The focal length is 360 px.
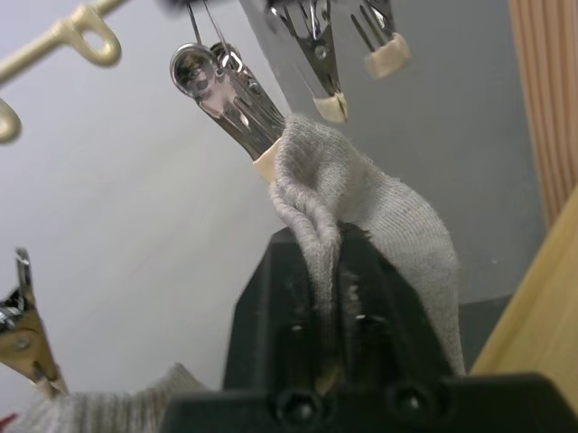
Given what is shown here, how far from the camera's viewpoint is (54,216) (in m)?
0.699

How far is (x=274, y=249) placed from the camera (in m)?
0.074

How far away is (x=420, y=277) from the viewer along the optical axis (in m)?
0.100

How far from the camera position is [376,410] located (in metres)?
0.048

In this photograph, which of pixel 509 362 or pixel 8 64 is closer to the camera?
pixel 8 64

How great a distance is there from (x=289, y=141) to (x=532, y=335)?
0.227 metres

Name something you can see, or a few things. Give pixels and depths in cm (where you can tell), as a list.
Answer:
- silver clip (229, 99)
- grey sock (379, 212): 10.7 cm

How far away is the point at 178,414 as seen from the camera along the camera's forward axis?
0.164 feet

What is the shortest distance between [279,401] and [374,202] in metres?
0.070

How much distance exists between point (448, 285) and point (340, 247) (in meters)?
0.044

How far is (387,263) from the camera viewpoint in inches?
2.90

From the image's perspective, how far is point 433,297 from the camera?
0.097 meters

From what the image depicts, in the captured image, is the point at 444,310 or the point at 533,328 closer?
the point at 444,310

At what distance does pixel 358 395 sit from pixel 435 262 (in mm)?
60

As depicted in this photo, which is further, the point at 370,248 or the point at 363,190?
the point at 363,190

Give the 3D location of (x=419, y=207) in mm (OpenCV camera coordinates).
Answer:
(38, -1, 107)

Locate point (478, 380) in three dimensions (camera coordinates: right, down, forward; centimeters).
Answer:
(2.7, 2.5, 5.2)

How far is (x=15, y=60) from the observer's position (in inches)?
4.38
